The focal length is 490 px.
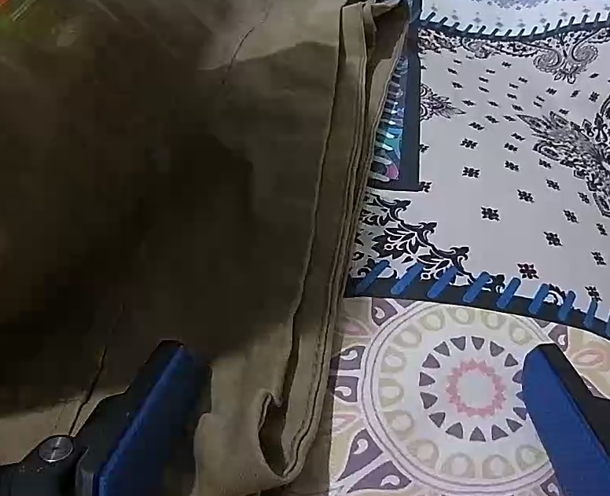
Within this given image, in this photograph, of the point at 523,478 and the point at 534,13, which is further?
the point at 534,13

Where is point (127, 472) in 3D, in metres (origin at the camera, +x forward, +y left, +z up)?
(0.075, 0.032, -0.039)

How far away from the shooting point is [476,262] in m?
0.141

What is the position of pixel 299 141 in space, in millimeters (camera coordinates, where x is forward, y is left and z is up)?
(155, 2, 34)

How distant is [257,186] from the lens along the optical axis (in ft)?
0.485

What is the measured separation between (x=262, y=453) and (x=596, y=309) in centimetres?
11.1

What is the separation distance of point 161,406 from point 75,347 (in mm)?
53

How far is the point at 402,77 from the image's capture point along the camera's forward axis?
0.237m

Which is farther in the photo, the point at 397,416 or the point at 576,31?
the point at 576,31

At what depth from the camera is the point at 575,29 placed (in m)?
0.284

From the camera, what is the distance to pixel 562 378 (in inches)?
3.49

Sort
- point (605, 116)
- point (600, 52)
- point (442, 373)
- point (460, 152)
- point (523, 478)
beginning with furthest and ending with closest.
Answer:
1. point (600, 52)
2. point (605, 116)
3. point (460, 152)
4. point (442, 373)
5. point (523, 478)

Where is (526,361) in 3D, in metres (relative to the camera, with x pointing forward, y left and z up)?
(0.106, -0.052, -0.028)

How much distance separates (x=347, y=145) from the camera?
155 mm

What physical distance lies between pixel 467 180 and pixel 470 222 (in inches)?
0.96

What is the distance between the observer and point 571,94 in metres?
0.263

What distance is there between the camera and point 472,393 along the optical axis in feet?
0.358

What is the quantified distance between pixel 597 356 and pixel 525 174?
87 millimetres

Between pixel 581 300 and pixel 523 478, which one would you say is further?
pixel 581 300

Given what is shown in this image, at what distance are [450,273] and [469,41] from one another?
24.6cm

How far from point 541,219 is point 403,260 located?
59 millimetres

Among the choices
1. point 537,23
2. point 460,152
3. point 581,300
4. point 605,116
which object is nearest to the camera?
point 581,300

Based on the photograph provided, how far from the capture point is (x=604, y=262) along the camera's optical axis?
154 mm
